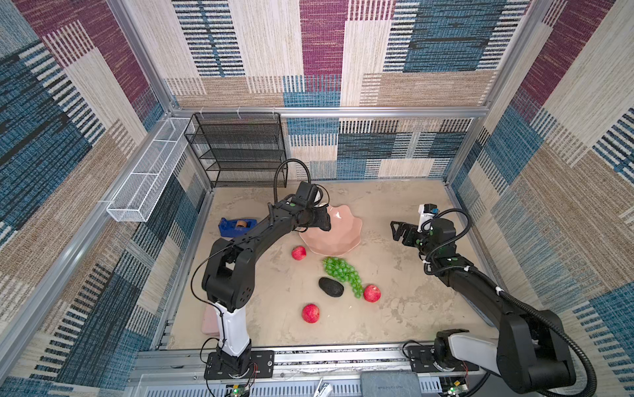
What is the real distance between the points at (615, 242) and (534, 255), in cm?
23.1
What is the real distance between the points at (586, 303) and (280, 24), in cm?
112.3
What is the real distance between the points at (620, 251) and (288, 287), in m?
0.88
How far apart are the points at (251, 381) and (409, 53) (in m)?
1.12
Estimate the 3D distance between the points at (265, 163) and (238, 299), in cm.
79.1
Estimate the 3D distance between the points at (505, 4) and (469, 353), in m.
0.96
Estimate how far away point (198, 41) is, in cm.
78.4
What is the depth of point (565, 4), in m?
0.67
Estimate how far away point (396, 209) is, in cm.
112.8
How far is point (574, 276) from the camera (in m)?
0.66
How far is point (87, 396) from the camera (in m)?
0.60
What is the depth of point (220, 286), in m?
0.51
